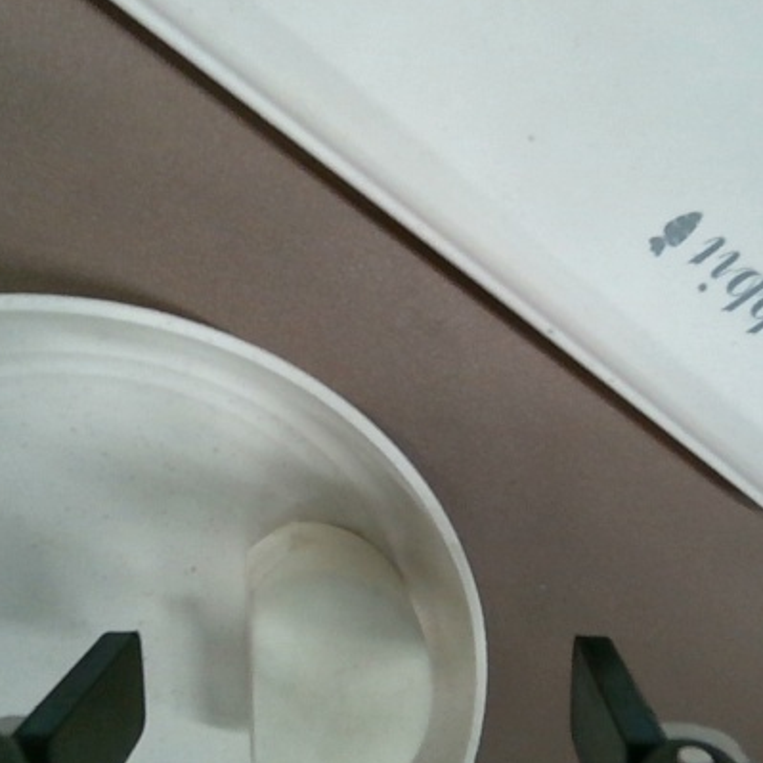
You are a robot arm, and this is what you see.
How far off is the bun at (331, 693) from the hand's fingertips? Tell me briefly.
Right now, the bun at (331, 693) is 1.1 centimetres from the gripper tips.
